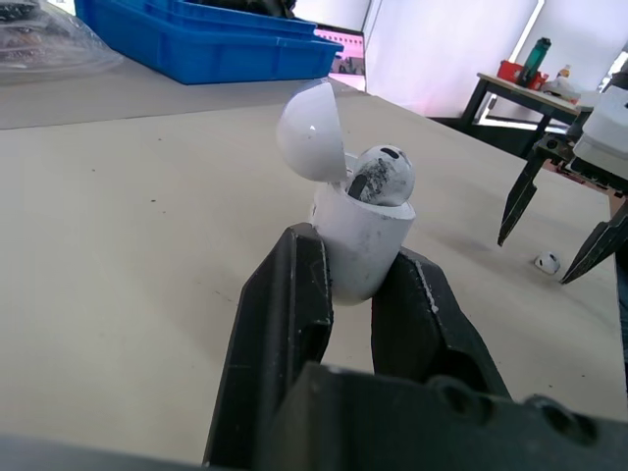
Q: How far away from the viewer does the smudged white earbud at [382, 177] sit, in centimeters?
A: I'd estimate 7.7 centimeters.
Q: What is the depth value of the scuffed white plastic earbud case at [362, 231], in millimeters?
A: 76 millimeters or so.
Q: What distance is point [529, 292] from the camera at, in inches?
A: It's roughly 10.7 inches from the lens.
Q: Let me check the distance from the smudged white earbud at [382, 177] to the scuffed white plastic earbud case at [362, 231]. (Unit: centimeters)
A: Close to 1.2 centimeters.
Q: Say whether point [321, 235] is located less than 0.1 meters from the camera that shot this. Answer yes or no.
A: yes
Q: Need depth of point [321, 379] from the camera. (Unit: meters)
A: It's about 0.046 meters away.
